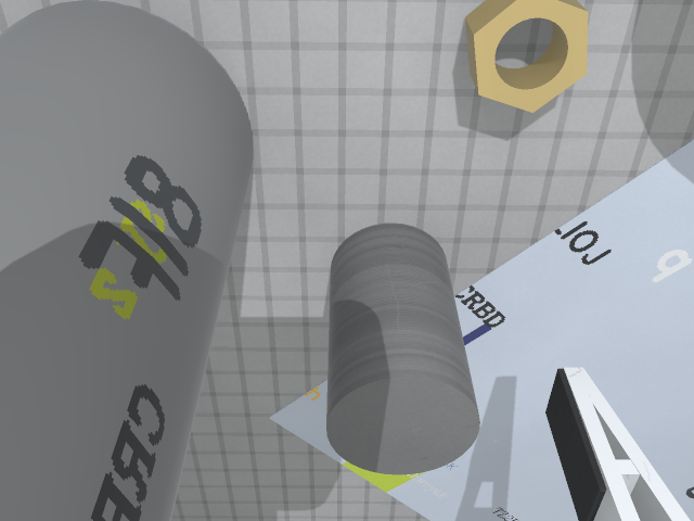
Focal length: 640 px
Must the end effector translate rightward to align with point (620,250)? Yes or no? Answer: Yes
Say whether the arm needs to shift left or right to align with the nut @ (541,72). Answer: right
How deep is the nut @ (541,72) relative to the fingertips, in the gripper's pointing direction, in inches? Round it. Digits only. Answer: 1
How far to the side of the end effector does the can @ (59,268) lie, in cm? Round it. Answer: 3 left
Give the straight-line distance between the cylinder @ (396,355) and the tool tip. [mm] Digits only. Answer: 28
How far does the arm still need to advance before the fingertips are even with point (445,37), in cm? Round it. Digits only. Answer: 3
